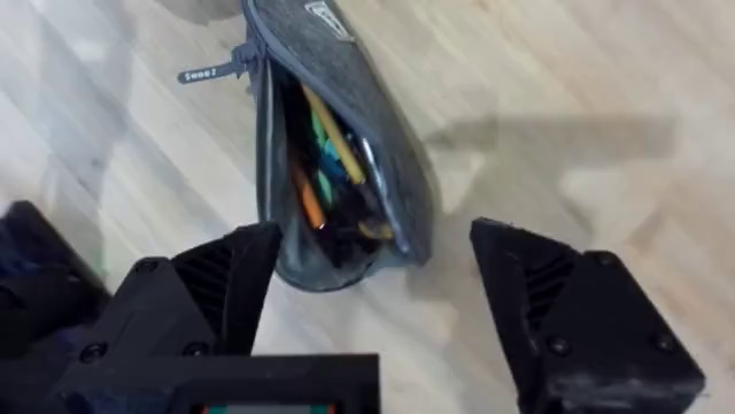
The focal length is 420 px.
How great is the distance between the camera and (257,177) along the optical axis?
0.270 metres

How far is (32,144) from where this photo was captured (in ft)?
1.377

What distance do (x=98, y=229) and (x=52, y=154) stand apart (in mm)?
87

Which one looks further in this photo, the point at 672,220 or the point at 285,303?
the point at 285,303

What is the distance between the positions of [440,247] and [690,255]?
0.585ft

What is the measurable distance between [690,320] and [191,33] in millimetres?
459

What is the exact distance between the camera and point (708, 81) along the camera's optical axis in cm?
28.7

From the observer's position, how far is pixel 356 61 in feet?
0.975

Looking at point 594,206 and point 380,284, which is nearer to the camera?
point 594,206

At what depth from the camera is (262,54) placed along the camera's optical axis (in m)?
0.256

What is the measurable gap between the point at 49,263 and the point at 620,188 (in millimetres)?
517

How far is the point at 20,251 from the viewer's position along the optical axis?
0.422 m

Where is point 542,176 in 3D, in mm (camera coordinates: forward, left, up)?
(318, -129, 18)

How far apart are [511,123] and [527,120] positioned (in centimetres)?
1.2

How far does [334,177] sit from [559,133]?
0.559ft

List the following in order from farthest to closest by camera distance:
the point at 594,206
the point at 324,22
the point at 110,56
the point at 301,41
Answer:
the point at 110,56, the point at 594,206, the point at 324,22, the point at 301,41

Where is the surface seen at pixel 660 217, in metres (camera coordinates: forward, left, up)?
(0.303, -0.209, -0.013)

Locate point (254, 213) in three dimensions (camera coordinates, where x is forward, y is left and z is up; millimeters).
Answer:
(375, 105, -11)

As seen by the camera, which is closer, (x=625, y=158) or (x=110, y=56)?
(x=625, y=158)

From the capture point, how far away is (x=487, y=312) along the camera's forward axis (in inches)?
13.41

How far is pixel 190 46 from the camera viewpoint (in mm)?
368

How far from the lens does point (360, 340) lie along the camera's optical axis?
0.370m

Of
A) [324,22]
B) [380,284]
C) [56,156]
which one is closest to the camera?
[324,22]
